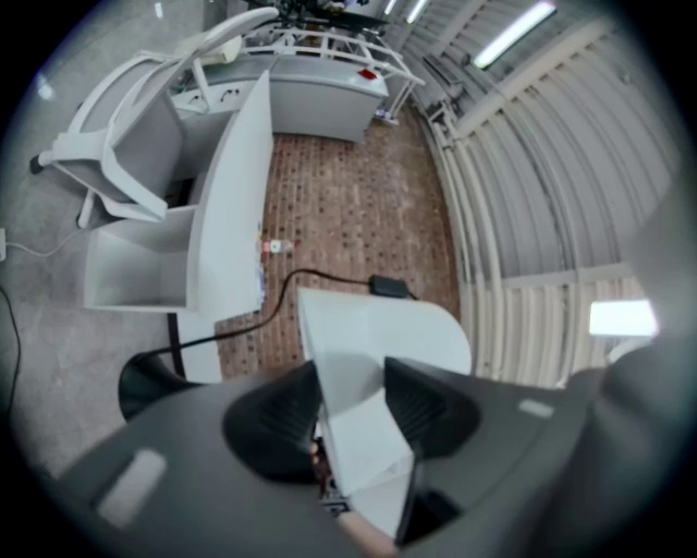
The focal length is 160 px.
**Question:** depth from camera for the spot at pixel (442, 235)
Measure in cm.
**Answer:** About 151.9 cm.

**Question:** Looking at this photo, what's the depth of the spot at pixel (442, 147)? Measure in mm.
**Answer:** Around 1420 mm.

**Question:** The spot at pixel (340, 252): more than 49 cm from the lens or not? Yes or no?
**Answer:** yes

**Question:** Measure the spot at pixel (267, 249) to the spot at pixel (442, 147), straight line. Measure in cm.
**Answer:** It comes to 209.0 cm.

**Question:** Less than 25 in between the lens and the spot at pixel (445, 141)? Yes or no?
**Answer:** no

